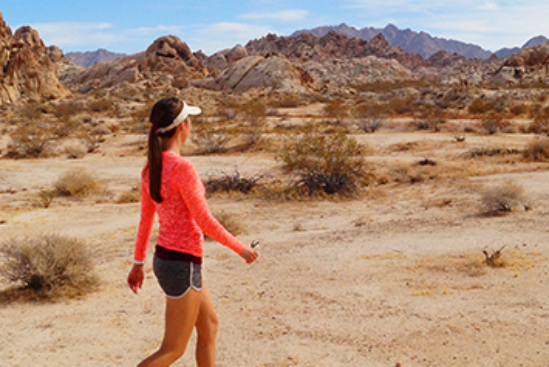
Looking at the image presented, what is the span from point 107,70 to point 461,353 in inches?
3033

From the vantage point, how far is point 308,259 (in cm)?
836

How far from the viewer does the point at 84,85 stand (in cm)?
7494

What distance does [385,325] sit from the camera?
19.5 ft

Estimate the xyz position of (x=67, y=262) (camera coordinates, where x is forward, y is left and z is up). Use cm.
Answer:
(724, 213, -82)

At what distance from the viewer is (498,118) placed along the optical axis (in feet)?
95.4

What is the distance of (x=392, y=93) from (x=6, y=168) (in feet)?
129

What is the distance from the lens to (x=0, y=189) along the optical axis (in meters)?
15.2

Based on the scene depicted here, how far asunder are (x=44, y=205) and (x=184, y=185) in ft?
33.2

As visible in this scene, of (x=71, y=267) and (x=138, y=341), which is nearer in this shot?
(x=138, y=341)

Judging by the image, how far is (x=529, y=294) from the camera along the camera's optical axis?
6.51m

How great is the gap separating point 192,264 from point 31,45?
5733 cm

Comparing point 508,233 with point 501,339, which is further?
point 508,233

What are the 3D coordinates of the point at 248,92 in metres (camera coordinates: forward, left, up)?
(57.13, 2.06, 7.46)

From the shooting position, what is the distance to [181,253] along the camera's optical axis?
12.6ft

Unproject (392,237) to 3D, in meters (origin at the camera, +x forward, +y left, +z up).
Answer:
(9.37, -1.64, -0.75)

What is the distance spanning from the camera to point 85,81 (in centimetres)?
7831

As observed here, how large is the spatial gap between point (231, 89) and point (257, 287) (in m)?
55.6

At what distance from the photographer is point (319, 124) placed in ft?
89.6

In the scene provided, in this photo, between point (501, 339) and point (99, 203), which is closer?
point (501, 339)

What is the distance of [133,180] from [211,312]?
40.7 feet

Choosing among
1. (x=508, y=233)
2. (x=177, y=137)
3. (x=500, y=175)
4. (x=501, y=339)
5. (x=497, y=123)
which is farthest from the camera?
(x=497, y=123)

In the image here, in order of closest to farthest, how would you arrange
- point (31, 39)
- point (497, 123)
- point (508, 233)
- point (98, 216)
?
point (508, 233)
point (98, 216)
point (497, 123)
point (31, 39)
